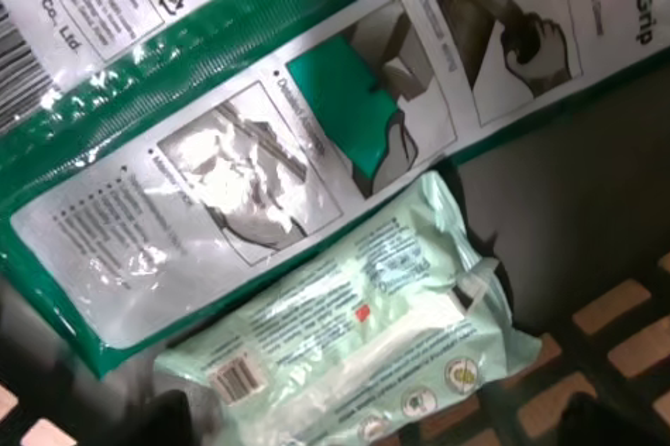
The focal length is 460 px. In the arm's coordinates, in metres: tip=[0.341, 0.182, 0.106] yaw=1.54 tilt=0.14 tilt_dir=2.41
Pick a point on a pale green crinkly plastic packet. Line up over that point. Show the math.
Pale green crinkly plastic packet: at (357, 352)
Where the gripper would land: (351, 282)
Gap right in the image ≈ 0.002 m
Gap up in the image ≈ -0.025 m
Image right, in the arm's axes = (cos(yaw), sin(yaw)) = (cos(1.54), sin(1.54)) = (0.031, 1.000)
Image up, in the arm's axes = (-sin(yaw), cos(yaw)) = (-1.000, 0.031)
Move = gap right × image right + gap up × image up = 0.002 × (0.031, 1.000) + (-0.025) × (-1.000, 0.031) = (0.025, 0.001) m
New position = tip + move = (0.341, 0.182) + (0.025, 0.001) = (0.366, 0.183) m
Distance to move = √(0.025² + 0.001²) = 0.025 m
Lined up already (within 0.02 m)? 0.025 ≥ 0.02, so no
